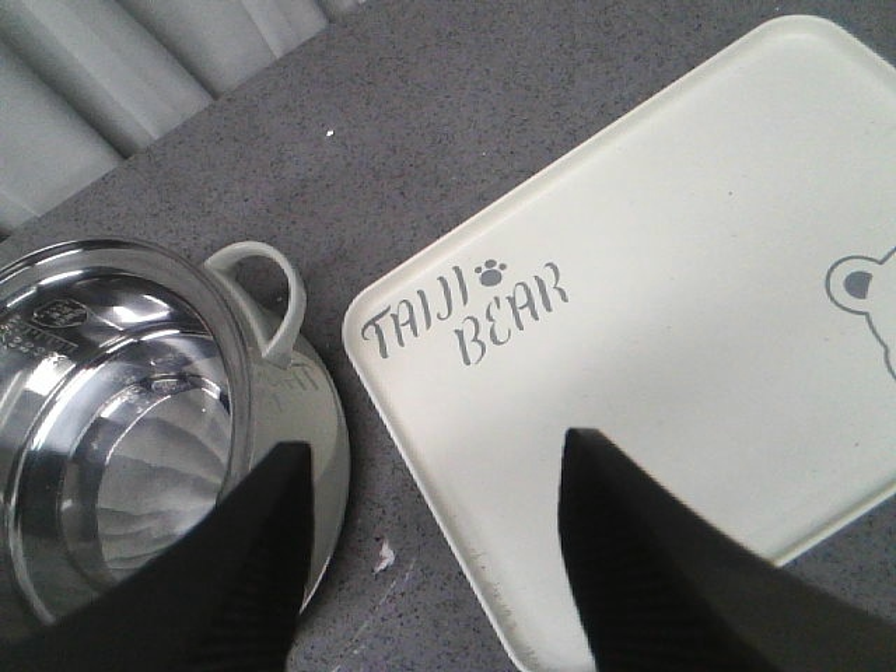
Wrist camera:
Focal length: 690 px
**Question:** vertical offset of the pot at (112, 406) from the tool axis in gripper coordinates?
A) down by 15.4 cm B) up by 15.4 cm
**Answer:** A

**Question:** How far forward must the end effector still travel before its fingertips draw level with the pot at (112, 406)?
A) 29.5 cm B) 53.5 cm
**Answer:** A

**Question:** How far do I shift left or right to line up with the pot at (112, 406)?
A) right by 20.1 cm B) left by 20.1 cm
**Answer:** B

